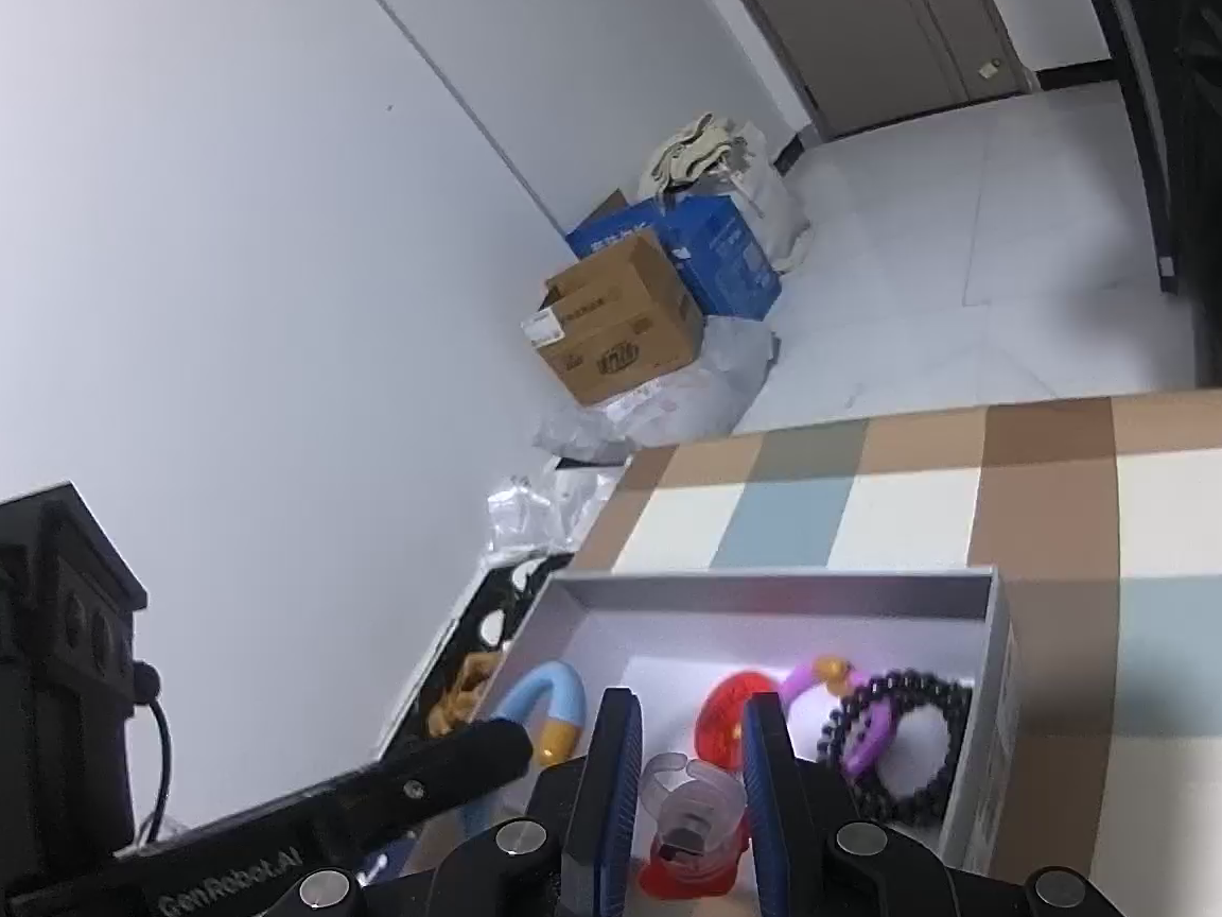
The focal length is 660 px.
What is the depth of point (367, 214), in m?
0.93
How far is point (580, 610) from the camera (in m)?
0.28
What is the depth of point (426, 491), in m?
1.06
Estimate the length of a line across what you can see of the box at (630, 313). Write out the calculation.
True size ~ 28.9 cm
Edge pixels: (548, 363), (683, 282)
Size in pixels = sqrt((683 - 548)**2 + (363 - 282)**2) = 157 px
